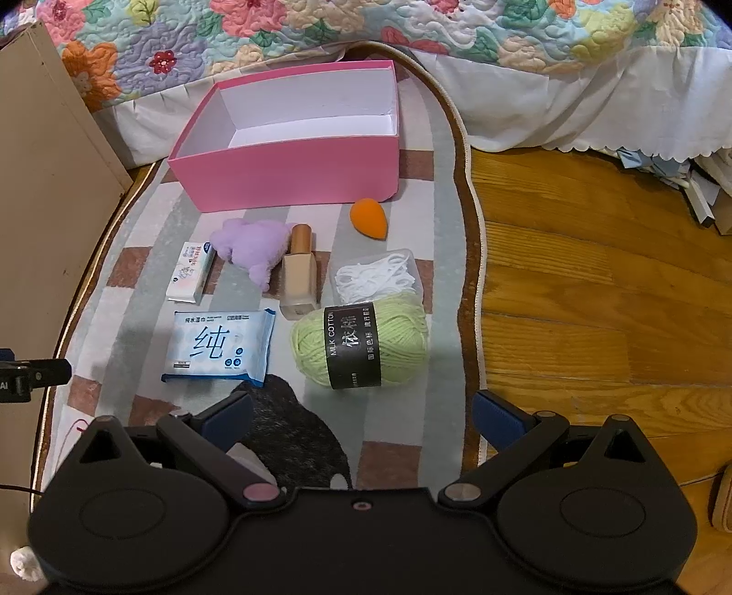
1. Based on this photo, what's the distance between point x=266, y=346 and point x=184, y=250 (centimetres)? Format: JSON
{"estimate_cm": 17.0}
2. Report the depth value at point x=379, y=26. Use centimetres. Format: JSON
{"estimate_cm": 34.3}
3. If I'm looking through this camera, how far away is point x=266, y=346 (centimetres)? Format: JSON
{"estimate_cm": 33.4}
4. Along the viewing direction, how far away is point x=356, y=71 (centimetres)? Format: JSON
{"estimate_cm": 40.4}
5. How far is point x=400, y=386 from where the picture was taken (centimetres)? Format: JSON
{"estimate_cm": 31.6}
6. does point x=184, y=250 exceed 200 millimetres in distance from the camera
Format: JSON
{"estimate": true}
